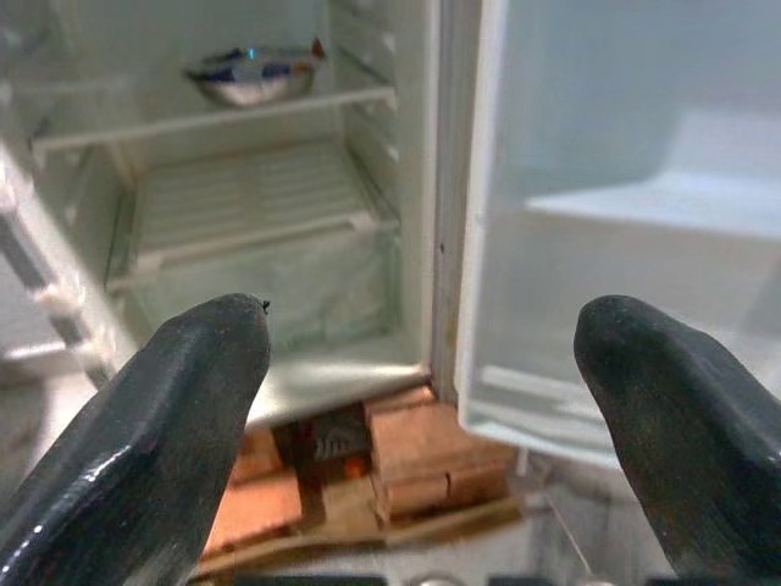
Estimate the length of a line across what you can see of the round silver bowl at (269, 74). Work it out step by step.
Actual span ≈ 13.3 cm
Endpoints: (193, 84), (317, 68)
Apparent span = √((317 - 193)² + (84 - 68)²) = 125 px
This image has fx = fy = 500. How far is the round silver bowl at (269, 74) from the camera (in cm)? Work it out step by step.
Distance from the camera = focal length × actual span / apparent span = 500 × 13.3 / 125 = 53.2 cm
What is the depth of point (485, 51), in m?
0.355
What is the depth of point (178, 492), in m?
0.066
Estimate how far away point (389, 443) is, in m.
0.756
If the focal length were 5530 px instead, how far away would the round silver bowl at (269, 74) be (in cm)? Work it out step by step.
Distance from the camera = focal length × actual span / apparent span = 5530 × 13.3 / 125 = 588.4 cm
